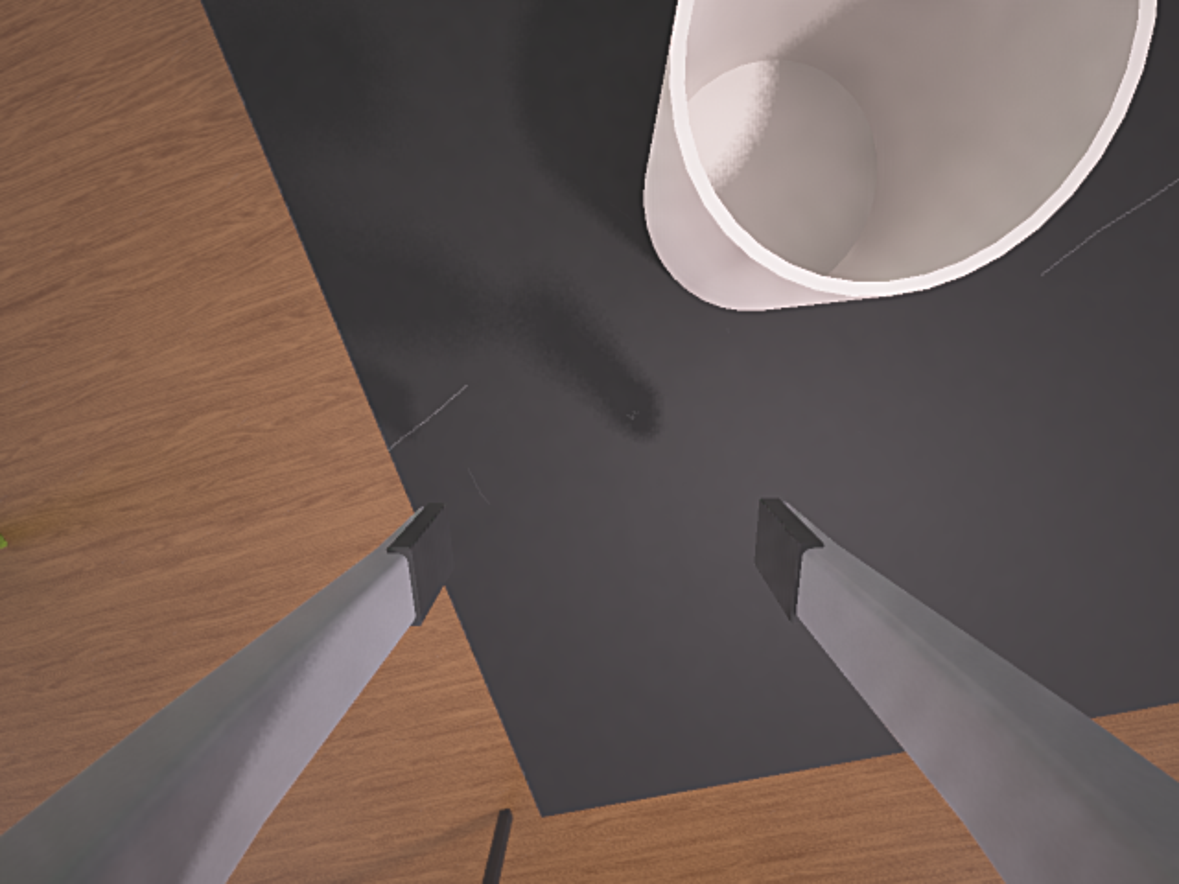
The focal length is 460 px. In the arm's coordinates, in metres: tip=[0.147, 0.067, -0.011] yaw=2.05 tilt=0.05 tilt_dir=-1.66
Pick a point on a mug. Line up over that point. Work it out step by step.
Mug: at (875, 139)
Where the gripper would land: (607, 467)
Gap right in the picture ≈ 0.101 m
Gap up in the picture ≈ 0.127 m
Picture right, in the arm's axes = (cos(yaw), sin(yaw)) = (cos(2.05), sin(2.05)) = (-0.461, 0.887)
Picture up, in the arm's axes = (-sin(yaw), cos(yaw)) = (-0.887, -0.461)
Move = gap right × picture right + gap up × picture up = 0.101 × (-0.461, 0.887) + 0.127 × (-0.887, -0.461) = (-0.159, 0.031) m
Target = tip + move = (0.147, 0.067) + (-0.159, 0.031) = (-0.012, 0.098) m
Distance to move = √((-0.159)² + 0.031²) = 0.162 m
Already lined up (within 0.02 m)? 0.162 ≥ 0.02, so no
